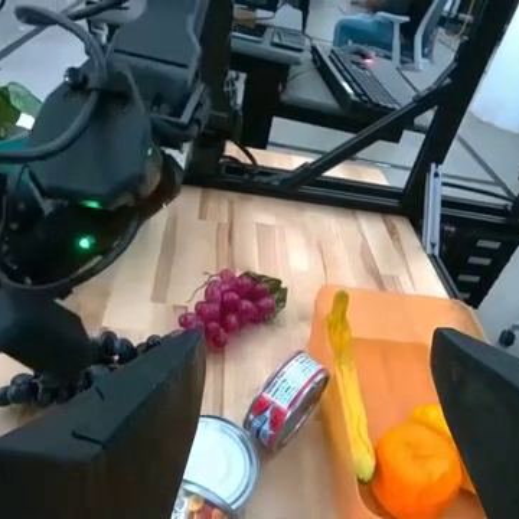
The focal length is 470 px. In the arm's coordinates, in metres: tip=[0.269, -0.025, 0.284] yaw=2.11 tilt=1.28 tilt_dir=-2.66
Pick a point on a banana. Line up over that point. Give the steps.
Banana: pixel (338, 323)
Where the gripper would land: below the image
Offset right in the image ≈ 0.099 m
Offset up in the image ≈ 0.271 m
Image right, in the arm's axes = (cos(yaw), sin(yaw)) = (cos(2.11), sin(2.11)) = (-0.513, 0.858)
Image up, in the arm's axes = (-sin(yaw), cos(yaw)) = (-0.858, -0.513)
Move = offset right · image right + offset up · image up = 0.099 · (-0.513, 0.858) + 0.271 · (-0.858, -0.513) = (-0.283, -0.054) m
New position = tip + move = (0.269, -0.025) + (-0.283, -0.054) = (-0.014, -0.079) m
Distance to move = √((-0.283)² + (-0.054)²) = 0.288 m
Already lined up (within 0.02 m)? 0.288 ≥ 0.02, so no
